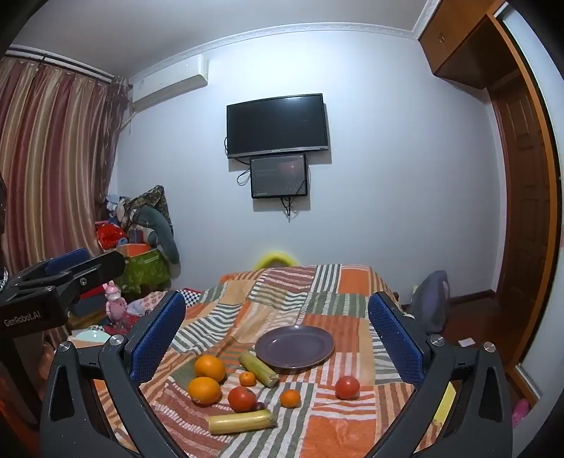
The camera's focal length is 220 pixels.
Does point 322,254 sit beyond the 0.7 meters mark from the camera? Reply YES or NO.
YES
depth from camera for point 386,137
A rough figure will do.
Roughly 1.3 meters
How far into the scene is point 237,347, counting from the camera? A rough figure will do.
Roughly 0.5 meters
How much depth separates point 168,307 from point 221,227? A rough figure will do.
Roughly 1.6 meters
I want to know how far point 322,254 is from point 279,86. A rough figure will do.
Roughly 1.3 meters
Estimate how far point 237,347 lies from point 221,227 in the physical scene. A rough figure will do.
Roughly 1.3 meters
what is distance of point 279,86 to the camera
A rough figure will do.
Roughly 1.4 meters
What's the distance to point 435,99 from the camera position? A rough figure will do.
Roughly 1.2 meters
